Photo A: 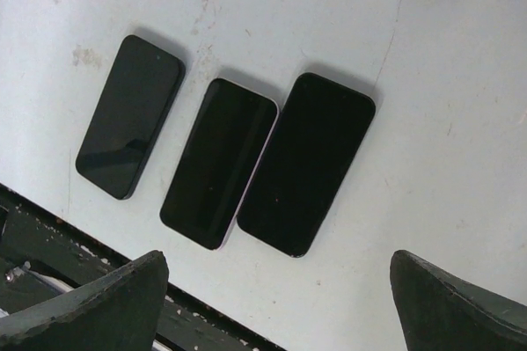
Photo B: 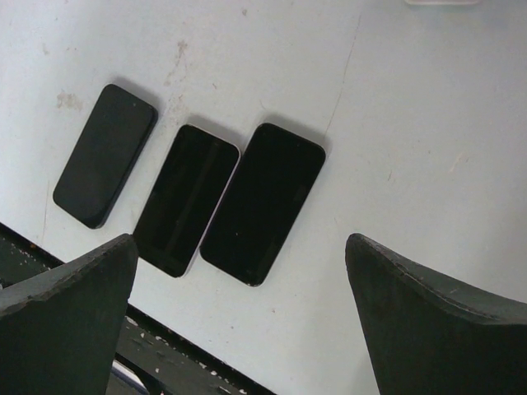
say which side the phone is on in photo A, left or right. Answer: left
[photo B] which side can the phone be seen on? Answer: left
